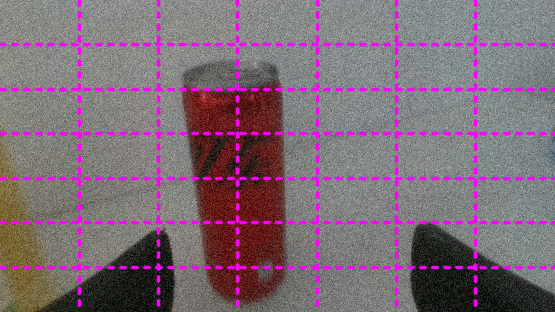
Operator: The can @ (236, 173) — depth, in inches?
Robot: Around 8.3 inches
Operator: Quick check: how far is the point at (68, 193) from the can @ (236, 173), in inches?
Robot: Around 8.7 inches
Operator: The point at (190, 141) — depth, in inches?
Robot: Around 8.5 inches
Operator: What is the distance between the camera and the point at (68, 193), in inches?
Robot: Around 14.0 inches
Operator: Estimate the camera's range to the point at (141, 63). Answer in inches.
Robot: Around 13.4 inches
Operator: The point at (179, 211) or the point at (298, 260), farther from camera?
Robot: The point at (179, 211)
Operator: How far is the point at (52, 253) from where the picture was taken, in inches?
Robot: Around 12.3 inches
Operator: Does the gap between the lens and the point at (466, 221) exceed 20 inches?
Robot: No
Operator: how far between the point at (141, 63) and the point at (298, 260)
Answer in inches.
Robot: Around 8.3 inches
